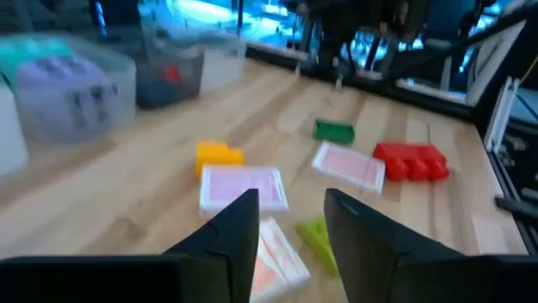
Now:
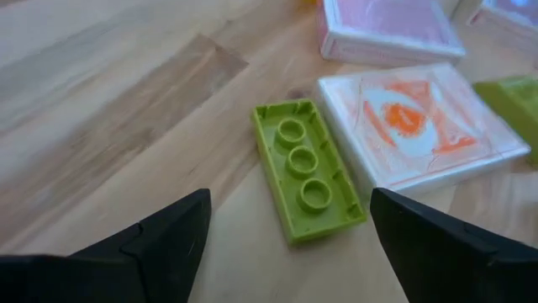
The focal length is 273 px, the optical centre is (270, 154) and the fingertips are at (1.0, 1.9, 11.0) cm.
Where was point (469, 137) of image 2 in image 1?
[273, 272]
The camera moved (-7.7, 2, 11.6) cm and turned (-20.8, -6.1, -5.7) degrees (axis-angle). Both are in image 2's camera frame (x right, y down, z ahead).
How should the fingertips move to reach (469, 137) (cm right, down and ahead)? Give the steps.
In image 1: (273, 272)
Lens distortion: small
With the camera's turn undone = (273, 272) rotated by (20.8, 6.1, 5.7) degrees = (295, 168)
Shift in x = 295 - 469 = -174 px
Pixels from centre = 295 - 270 = 25 px
Depth = (focal length × move right - pixels from centre × move ahead) / shift = (273 × (-7.7) - 25 × 11.6) / (-174) = (-2102.1 - 290) / (-174) = -2392.1 / (-174) = 13.7 cm
Right of the camera = (x - centre x) × depth / focal length = (469 - 270) × 13.7 / 273 = 10.0 cm
Down from the camera = (y - centre y) × depth / focal length = (137 - 154) × 13.7 / 273 = -0.9 cm
Offset = (right, down, depth) - fingertips = (10.0, -0.9, 13.7) - (1.0, 1.9, 11.0) = (9.0, -2.8, 2.7) cm
Between the fingers? no
